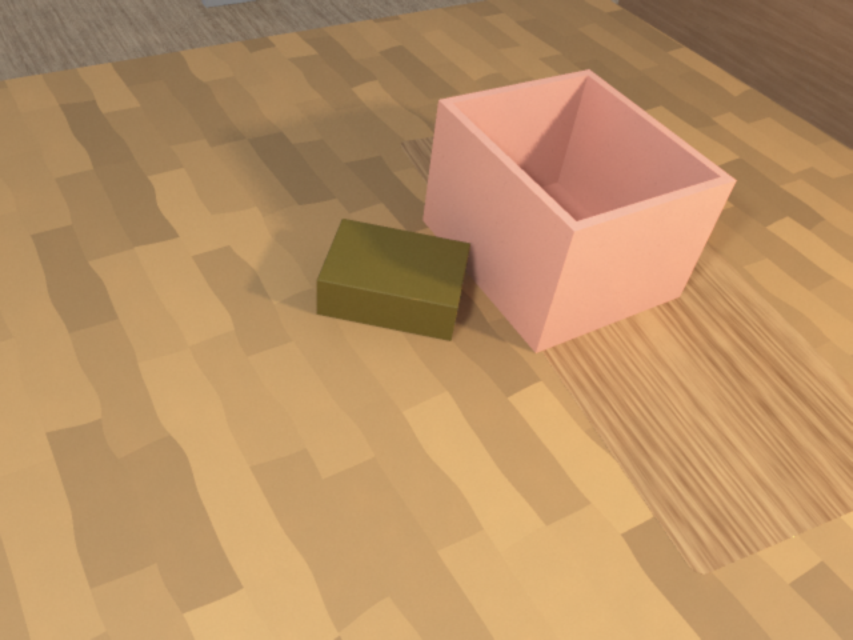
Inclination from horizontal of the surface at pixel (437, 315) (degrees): 90
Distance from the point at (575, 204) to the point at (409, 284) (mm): 211
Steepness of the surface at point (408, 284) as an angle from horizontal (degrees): 0
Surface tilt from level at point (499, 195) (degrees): 90
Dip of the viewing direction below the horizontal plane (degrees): 45
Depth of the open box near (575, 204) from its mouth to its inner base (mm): 106
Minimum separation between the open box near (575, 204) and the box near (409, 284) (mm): 5
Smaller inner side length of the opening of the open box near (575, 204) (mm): 130
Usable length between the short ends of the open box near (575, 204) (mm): 150
